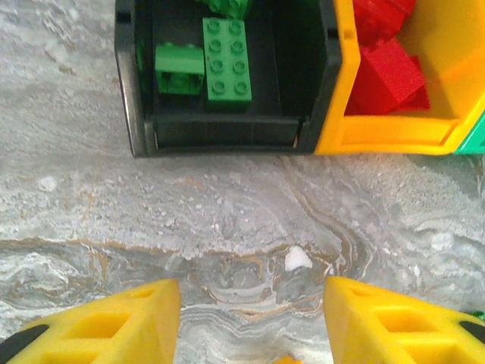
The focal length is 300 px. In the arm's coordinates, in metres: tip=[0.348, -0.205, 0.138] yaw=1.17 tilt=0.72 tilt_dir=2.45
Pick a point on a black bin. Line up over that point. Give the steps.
Black bin: at (228, 129)
Spot straight below the gripper: (209, 272)
Error right in the picture ≈ 0.005 m
Error up in the picture ≈ 0.088 m
Picture right, in the arm's axes = (cos(yaw), sin(yaw)) = (cos(1.17), sin(1.17)) = (0.390, 0.921)
Picture up, in the arm's axes = (-sin(yaw), cos(yaw)) = (-0.921, 0.390)
Move = error right × picture right + error up × picture up = 0.005 × (0.390, 0.921) + 0.088 × (-0.921, 0.390) = (-0.079, 0.039) m
Goal = tip + move = (0.348, -0.205) + (-0.079, 0.039) = (0.269, -0.166) m
Length of the move = √((-0.079)² + 0.039²) = 0.088 m
Already lined up (within 0.02 m)? 0.088 ≥ 0.02, so no
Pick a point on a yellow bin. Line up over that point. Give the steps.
Yellow bin: at (379, 136)
Spot straight below the gripper: (209, 272)
Error right in the picture ≈ 0.114 m
Error up in the picture ≈ 0.093 m
Picture right, in the arm's axes = (cos(yaw), sin(yaw)) = (cos(1.17), sin(1.17)) = (0.390, 0.921)
Picture up, in the arm's axes = (-sin(yaw), cos(yaw)) = (-0.921, 0.390)
Move = error right × picture right + error up × picture up = 0.114 × (0.390, 0.921) + 0.093 × (-0.921, 0.390) = (-0.041, 0.141) m
Goal = tip + move = (0.348, -0.205) + (-0.041, 0.141) = (0.307, -0.064) m
Length of the move = √((-0.041)² + 0.141²) = 0.147 m
Already lined up (within 0.02 m)? 0.147 ≥ 0.02, so no
